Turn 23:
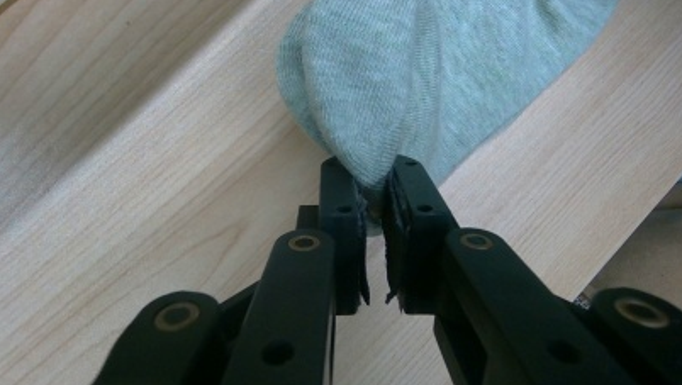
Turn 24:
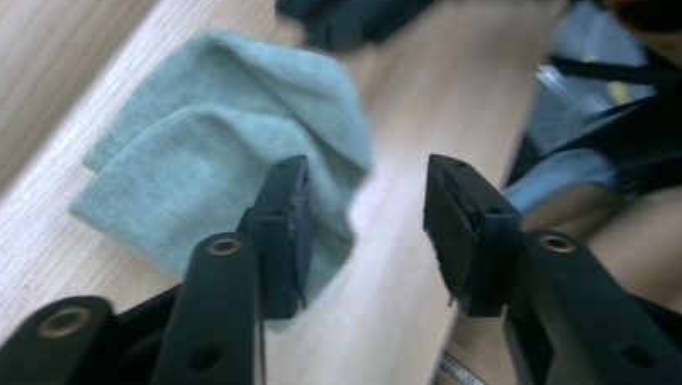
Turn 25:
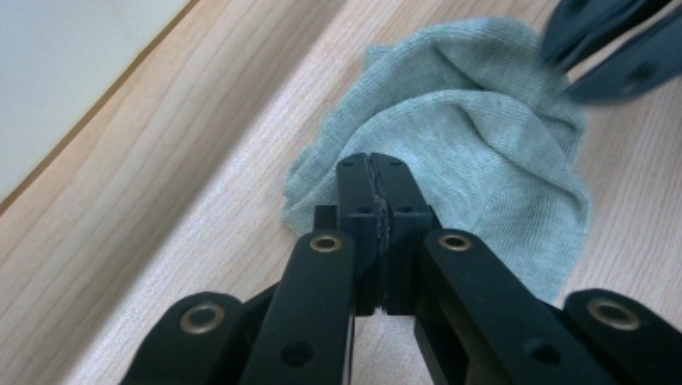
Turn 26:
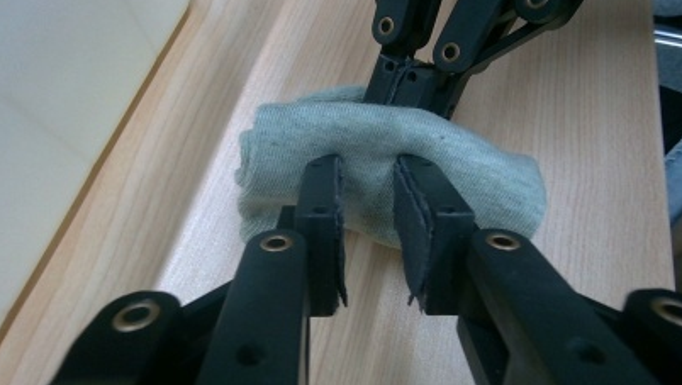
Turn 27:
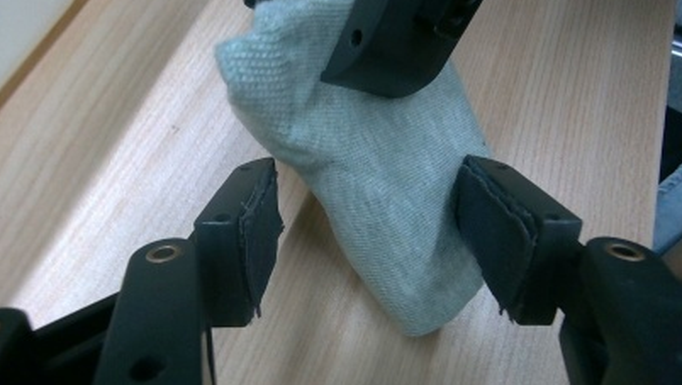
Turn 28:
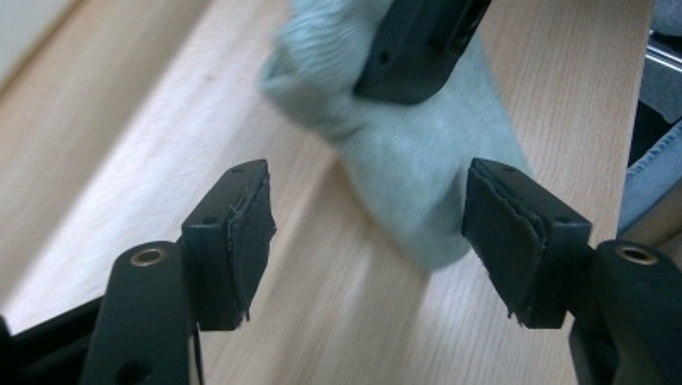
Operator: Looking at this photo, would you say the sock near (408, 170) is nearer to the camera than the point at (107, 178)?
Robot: Yes
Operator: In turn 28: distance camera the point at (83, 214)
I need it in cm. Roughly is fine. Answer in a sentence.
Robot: The point at (83, 214) sits 12 cm from the camera.
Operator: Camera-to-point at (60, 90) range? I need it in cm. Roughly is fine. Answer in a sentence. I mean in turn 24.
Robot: The point at (60, 90) appears at a camera distance of 12 cm.
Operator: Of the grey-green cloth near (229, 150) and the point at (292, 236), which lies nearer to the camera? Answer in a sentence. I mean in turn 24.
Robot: Comparing the grey-green cloth near (229, 150) and the point at (292, 236), the smaller distance from the camera belongs to the point at (292, 236).
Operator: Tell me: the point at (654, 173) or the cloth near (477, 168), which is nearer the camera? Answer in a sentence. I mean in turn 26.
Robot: Of the two, the point at (654, 173) and the cloth near (477, 168), the one nearest the camera is the cloth near (477, 168).
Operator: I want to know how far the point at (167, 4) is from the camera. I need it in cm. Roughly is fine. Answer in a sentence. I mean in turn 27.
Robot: Relative to the camera, the point at (167, 4) sits at a depth of 14 cm.
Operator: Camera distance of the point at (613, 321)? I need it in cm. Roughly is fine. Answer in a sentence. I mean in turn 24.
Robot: The camera is separated from the point at (613, 321) by 5 cm.
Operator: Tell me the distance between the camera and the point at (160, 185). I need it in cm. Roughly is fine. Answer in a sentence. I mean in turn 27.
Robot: The point at (160, 185) lies at roughly 12 cm from the camera.
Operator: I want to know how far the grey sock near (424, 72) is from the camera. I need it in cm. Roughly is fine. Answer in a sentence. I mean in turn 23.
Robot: The grey sock near (424, 72) sits 11 cm from the camera.
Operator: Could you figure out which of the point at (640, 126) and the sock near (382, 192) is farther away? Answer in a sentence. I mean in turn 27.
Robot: Of the point at (640, 126) and the sock near (382, 192), the one with the larger depth is the point at (640, 126).
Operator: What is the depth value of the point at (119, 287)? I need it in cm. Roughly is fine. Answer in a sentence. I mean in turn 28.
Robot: The point at (119, 287) lies at roughly 6 cm from the camera.
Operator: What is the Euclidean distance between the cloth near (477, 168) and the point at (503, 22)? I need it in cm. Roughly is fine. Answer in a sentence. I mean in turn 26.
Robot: The distance of the cloth near (477, 168) from the point at (503, 22) is about 4 cm.
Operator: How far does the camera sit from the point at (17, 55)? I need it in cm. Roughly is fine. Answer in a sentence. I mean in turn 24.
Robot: Seen from the camera, the point at (17, 55) lies at a depth of 12 cm.
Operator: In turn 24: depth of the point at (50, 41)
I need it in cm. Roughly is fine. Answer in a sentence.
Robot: Measured from the camera, the point at (50, 41) is 13 cm away.
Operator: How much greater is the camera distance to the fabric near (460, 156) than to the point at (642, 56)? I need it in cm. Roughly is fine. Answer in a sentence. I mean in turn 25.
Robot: The extra depth of the fabric near (460, 156) over the point at (642, 56) is 5 cm.
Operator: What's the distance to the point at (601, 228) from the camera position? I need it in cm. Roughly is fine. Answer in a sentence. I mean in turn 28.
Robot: The picture puts the point at (601, 228) at a depth of 13 cm.
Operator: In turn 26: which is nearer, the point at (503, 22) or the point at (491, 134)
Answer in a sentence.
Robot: Out of the point at (503, 22) and the point at (491, 134), closest to the camera is the point at (503, 22).
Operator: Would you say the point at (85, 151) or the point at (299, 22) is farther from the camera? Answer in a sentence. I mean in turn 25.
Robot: Comparing the point at (299, 22) and the point at (85, 151), the more distant object is the point at (299, 22).
